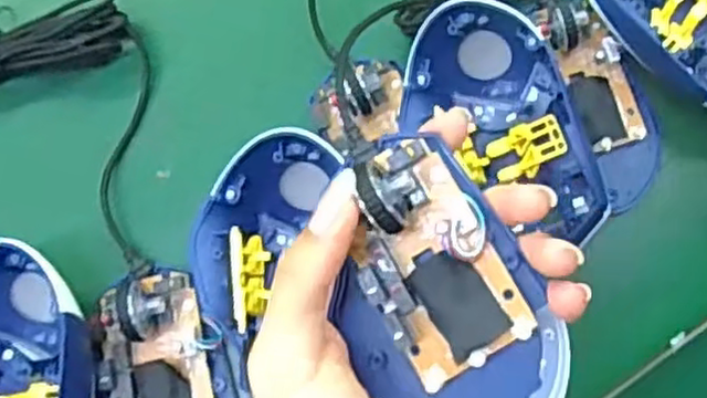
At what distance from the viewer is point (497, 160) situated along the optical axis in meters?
0.360

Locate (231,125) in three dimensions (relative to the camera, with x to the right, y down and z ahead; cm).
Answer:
(-5.9, -3.8, 40.1)

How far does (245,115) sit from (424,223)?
0.163m

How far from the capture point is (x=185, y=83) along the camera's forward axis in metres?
0.405

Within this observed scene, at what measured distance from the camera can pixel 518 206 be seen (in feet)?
0.834

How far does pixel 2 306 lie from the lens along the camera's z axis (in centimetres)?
38.2

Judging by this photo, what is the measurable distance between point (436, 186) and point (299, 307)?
62mm

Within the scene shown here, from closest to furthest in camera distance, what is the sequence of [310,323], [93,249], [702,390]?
[310,323] → [702,390] → [93,249]

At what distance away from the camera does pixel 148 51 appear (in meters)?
0.407

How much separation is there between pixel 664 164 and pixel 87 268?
0.914 feet

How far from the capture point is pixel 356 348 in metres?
0.280

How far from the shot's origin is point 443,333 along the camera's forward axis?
266 mm

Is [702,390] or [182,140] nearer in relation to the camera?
[702,390]

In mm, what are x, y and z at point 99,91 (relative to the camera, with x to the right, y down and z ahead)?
(-124, -55, 406)

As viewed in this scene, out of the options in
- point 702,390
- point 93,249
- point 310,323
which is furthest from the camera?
point 93,249

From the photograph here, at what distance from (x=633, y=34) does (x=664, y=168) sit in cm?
6.9

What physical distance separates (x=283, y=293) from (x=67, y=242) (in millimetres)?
177

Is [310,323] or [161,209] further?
[161,209]

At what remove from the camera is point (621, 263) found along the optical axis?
0.365 meters

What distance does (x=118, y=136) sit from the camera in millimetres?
402

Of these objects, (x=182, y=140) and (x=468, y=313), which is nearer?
(x=468, y=313)

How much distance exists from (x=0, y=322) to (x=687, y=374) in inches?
12.35

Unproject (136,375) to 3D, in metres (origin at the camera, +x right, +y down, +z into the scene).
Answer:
(-0.094, 0.077, 0.372)
